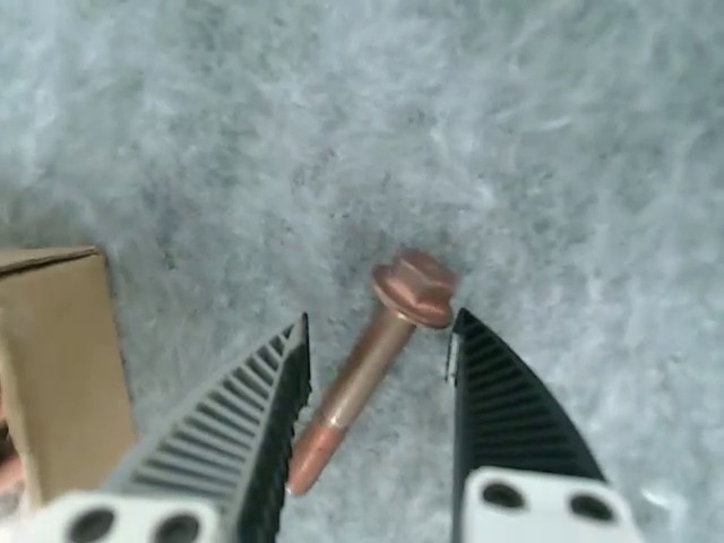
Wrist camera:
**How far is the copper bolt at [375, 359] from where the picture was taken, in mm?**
115mm.

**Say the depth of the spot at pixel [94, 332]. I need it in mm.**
128mm.

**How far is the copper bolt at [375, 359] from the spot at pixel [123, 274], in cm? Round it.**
7cm.

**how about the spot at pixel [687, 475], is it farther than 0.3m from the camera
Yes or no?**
No.

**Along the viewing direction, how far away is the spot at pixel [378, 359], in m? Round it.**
0.12m.

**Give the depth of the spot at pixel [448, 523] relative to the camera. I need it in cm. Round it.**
13cm.

